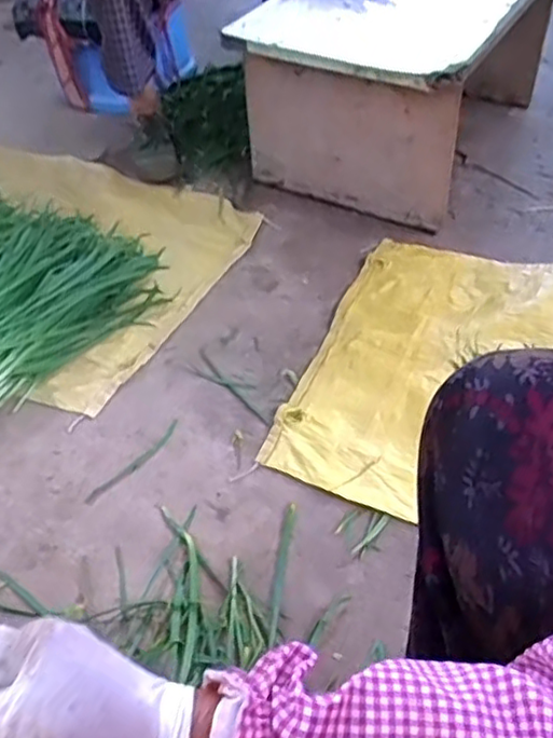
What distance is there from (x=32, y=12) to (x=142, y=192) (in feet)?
1.49

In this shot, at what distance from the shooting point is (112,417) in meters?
0.99

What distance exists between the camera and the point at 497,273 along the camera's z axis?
1.24 meters

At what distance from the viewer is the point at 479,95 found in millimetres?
1665

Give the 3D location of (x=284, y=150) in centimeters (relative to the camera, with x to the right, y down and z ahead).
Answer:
(1.3, -37.9, 132.1)

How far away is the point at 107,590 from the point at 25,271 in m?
0.55

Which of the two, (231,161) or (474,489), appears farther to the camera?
(231,161)

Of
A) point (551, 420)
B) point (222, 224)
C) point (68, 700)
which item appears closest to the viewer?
point (68, 700)

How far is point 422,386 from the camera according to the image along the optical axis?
99.4cm

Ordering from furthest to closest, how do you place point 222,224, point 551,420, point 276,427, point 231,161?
1. point 231,161
2. point 222,224
3. point 276,427
4. point 551,420

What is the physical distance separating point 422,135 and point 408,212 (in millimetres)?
159

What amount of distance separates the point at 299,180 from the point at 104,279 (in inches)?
16.99

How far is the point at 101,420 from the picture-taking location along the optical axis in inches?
38.57

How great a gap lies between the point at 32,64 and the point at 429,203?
962mm

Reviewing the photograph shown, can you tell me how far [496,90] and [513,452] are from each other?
4.731 ft

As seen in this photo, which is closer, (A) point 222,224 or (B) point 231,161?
(A) point 222,224

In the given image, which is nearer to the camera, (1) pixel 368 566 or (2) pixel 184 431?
(1) pixel 368 566

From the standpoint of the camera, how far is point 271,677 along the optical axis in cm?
30.3

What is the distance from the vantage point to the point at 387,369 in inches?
41.17

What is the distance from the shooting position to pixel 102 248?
1.20m

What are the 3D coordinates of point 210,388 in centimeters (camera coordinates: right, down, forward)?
(-9.5, 3.1, 103.3)

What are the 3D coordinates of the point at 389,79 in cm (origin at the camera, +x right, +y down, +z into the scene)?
(16.4, -41.4, 110.1)

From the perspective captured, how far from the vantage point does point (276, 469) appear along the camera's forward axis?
0.92 m
